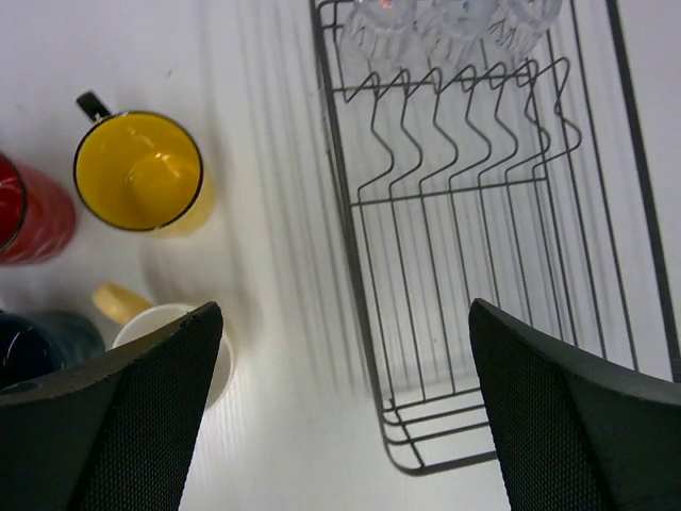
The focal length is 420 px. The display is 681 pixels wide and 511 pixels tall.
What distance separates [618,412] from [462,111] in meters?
0.41

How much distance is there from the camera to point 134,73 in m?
0.38

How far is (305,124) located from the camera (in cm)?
40.2

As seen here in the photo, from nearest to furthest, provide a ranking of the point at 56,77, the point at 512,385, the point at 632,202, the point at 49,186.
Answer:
the point at 512,385 < the point at 49,186 < the point at 56,77 < the point at 632,202

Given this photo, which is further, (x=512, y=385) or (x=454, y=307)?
(x=454, y=307)

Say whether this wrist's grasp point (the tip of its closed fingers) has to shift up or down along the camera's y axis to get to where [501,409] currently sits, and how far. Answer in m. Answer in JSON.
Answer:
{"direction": "down", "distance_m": 0.024}

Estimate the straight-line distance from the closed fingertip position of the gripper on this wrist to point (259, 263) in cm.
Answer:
25.2

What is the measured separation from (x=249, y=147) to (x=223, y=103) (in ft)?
0.16

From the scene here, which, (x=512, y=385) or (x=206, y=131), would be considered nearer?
(x=512, y=385)

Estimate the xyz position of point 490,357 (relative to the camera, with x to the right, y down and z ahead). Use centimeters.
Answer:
(4.4, 3.0, 12.6)

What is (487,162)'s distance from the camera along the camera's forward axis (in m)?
0.43

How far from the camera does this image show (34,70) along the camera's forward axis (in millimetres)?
366

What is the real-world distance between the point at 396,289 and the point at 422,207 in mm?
85

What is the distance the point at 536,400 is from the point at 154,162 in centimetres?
36.3

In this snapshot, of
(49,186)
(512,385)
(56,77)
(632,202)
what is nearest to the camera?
(512,385)

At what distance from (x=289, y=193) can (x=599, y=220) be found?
1.096 ft

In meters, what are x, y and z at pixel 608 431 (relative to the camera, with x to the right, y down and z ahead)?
(0.044, 0.029, 0.069)

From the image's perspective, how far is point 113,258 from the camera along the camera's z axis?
368 millimetres

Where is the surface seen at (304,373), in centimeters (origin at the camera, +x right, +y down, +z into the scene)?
(-3.9, 10.8, 39.0)

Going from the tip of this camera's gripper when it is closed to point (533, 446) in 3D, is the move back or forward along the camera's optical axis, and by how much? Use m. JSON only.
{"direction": "back", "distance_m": 0.052}

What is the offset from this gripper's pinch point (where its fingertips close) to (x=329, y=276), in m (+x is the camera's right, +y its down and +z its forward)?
(-0.014, -0.001, 0.249)

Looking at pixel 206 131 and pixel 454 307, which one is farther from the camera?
pixel 454 307

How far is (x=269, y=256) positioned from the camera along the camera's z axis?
0.39m

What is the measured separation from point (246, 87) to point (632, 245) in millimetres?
440

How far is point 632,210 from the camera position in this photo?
0.46 metres

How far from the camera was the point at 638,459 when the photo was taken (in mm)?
62

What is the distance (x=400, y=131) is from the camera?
0.41m
